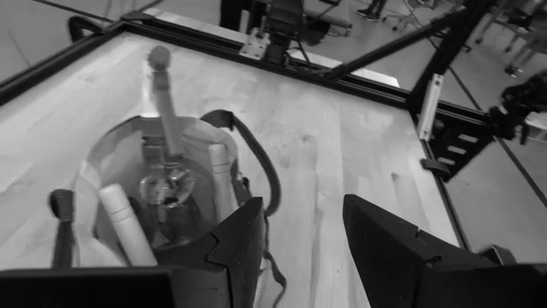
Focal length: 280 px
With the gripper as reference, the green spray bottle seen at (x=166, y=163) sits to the left.
